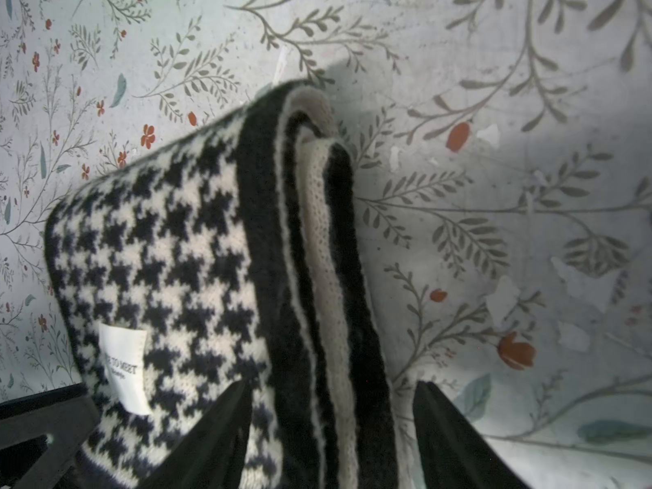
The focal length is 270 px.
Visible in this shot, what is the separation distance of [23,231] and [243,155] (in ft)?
1.26

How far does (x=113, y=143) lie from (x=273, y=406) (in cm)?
24.4

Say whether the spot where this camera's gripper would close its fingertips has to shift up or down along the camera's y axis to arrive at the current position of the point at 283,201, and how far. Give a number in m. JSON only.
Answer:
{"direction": "up", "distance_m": 0.064}

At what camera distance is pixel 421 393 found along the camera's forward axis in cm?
8.3

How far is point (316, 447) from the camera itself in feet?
0.32

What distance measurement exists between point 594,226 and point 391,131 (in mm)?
83

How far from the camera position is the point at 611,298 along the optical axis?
8.9cm

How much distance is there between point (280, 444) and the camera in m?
0.10

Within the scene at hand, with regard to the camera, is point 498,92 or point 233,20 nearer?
point 498,92

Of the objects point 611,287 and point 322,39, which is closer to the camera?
point 611,287

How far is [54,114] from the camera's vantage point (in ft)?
0.92

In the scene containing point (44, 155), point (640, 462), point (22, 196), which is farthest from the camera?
point (22, 196)

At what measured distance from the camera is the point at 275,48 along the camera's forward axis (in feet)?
0.50

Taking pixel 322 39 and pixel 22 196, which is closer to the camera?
pixel 322 39

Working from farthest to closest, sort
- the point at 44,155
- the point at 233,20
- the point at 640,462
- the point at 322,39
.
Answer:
the point at 44,155 > the point at 233,20 > the point at 322,39 > the point at 640,462

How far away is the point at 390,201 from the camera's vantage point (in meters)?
0.12

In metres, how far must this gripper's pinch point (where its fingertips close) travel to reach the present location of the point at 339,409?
0.01

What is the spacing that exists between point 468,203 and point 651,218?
0.05 m

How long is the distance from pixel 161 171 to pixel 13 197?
0.36m

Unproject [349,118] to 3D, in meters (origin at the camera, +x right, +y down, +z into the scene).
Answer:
(0.011, -0.057, 0.133)

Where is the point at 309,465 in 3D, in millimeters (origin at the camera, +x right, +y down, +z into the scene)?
(-6, 73, 98)

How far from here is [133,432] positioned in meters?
0.16

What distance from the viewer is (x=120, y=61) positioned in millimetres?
223

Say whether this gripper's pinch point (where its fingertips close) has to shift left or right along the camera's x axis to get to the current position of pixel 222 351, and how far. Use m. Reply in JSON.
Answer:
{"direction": "left", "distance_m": 0.047}

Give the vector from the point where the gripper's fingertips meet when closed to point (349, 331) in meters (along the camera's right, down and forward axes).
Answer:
(0.005, -0.018, 0.011)

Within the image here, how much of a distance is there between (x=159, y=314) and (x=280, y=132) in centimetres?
10.4

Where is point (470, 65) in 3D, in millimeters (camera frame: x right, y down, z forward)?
(59, -67, 107)
